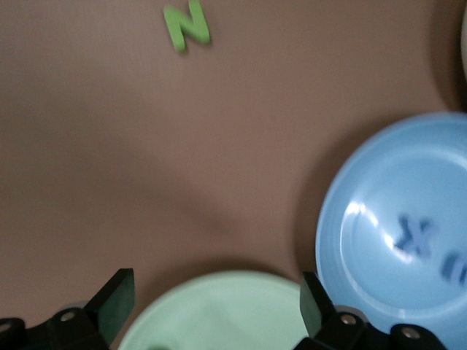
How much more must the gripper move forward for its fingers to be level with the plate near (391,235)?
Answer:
Approx. 7.4 cm
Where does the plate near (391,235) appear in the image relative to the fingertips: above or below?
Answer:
Above
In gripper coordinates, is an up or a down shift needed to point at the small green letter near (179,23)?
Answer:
Up
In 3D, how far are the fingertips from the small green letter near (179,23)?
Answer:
Approx. 19.2 cm
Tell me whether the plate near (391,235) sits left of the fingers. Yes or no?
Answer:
No
